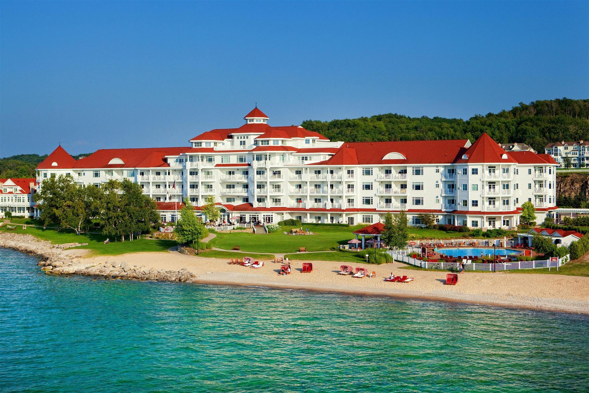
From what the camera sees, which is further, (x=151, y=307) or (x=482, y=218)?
(x=482, y=218)

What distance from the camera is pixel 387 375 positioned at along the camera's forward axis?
27172 millimetres

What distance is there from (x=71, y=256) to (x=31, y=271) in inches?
212

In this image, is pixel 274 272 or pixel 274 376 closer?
pixel 274 376

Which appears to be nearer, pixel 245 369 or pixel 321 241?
pixel 245 369

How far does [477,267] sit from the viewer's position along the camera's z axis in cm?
4422

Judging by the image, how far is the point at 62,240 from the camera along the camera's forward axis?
2694 inches

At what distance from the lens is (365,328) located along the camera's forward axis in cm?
3328

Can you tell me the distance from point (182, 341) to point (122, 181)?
47.9 metres

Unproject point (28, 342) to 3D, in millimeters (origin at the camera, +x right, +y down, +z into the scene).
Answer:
(-15436, 8475, 32406)

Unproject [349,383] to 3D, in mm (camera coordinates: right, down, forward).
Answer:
(2592, 8812, 26328)

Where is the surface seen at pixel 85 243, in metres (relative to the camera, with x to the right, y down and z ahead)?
(-24.15, 5.45, 64.56)

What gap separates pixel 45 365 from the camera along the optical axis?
29047 mm

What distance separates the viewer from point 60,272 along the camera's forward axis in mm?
51969

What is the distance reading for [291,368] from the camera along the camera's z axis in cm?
2802

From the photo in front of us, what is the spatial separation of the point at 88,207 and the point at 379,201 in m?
37.4

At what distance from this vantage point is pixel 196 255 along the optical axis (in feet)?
181

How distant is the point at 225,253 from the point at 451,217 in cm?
3037

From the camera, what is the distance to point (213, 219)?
71.6m

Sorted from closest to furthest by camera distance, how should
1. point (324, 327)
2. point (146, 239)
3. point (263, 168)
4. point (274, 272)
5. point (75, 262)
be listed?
point (324, 327), point (274, 272), point (75, 262), point (146, 239), point (263, 168)

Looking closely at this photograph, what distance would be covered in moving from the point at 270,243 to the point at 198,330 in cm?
2588

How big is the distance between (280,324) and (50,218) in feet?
169

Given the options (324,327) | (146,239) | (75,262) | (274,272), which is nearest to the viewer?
(324,327)
